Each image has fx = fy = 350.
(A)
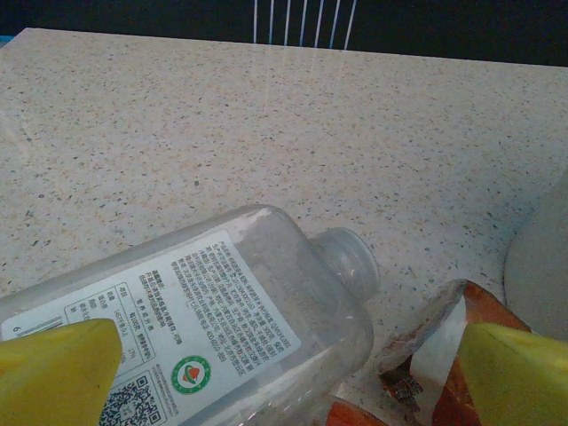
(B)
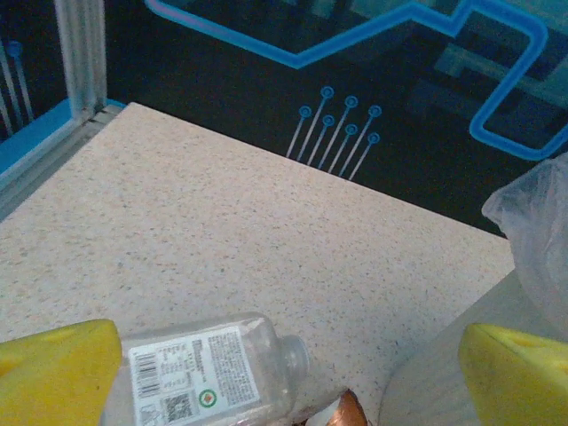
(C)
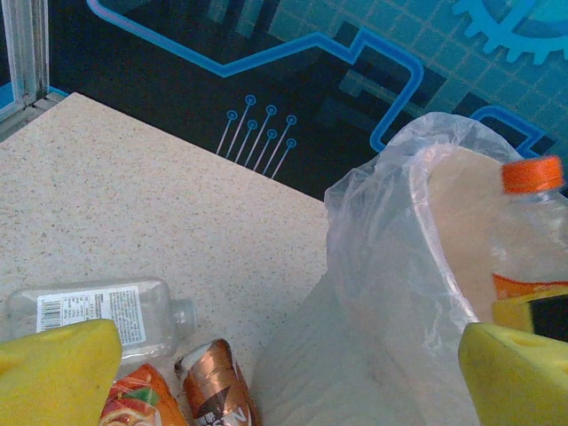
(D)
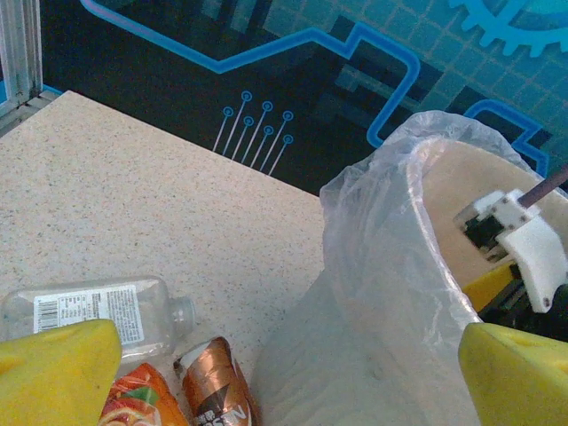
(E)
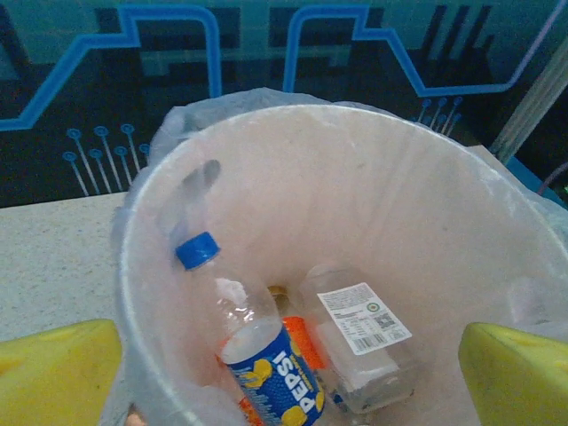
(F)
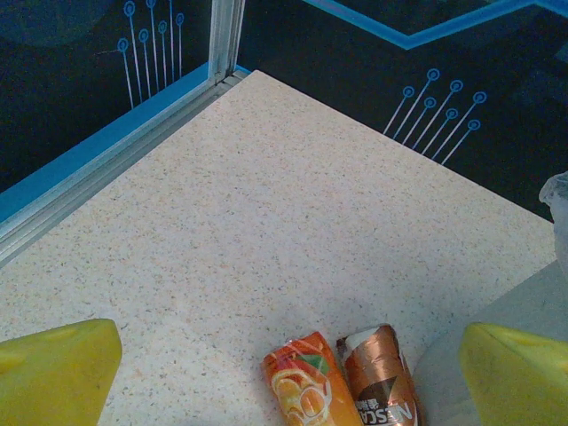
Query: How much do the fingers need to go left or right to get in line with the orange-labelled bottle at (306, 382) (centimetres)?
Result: Right 1.5 centimetres
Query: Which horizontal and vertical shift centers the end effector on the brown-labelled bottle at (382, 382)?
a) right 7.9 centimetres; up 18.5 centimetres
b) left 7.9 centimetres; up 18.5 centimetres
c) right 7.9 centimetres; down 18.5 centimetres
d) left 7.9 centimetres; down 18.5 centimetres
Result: c
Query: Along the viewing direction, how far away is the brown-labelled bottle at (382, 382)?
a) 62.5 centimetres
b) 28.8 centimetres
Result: b
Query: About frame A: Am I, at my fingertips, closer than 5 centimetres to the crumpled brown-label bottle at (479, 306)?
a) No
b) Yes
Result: a
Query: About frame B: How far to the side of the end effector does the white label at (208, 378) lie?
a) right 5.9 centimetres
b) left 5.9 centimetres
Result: b
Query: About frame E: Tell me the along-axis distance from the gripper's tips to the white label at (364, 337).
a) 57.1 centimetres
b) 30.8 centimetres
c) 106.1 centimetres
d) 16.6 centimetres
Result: d
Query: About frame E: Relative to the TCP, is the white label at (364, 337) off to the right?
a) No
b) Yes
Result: b
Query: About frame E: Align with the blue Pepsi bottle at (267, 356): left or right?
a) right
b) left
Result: b
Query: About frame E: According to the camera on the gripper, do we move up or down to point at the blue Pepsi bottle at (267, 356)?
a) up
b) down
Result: b
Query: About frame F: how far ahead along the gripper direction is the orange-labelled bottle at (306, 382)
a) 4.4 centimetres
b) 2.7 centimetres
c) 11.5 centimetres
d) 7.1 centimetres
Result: c
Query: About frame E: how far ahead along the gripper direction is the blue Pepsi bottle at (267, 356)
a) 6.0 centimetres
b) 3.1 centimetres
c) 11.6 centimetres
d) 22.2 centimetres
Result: c
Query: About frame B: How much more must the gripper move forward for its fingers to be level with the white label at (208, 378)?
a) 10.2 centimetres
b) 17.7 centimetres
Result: a
